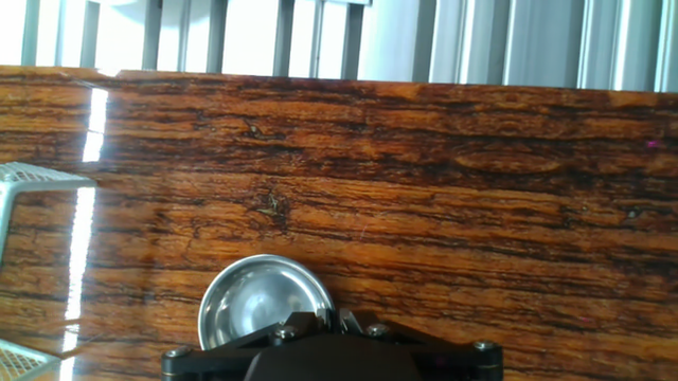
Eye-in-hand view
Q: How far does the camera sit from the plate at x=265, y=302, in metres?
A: Approx. 0.254 m.
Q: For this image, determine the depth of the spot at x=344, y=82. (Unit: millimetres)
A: Approx. 271 mm.
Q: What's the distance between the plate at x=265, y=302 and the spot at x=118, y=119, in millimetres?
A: Approx. 143 mm.
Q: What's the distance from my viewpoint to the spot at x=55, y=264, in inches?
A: Approx. 11.6 in.
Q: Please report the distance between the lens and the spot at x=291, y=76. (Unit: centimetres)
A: Approx. 27.7 cm.
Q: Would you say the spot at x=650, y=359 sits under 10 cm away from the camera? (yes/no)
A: No.
